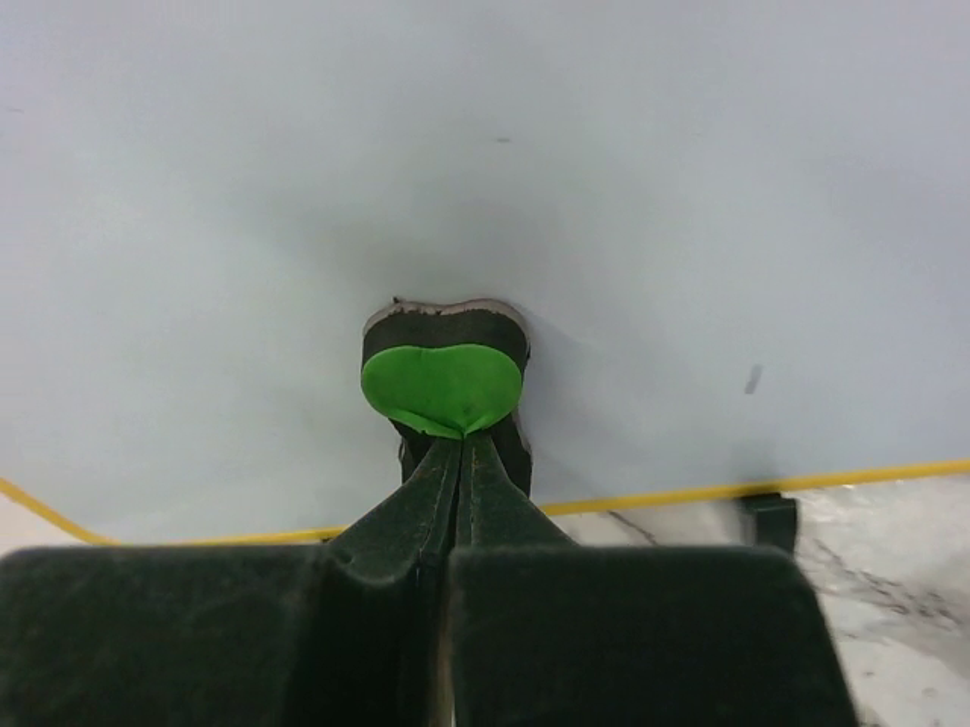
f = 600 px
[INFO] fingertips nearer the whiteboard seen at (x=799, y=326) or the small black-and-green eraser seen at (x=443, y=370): The small black-and-green eraser.
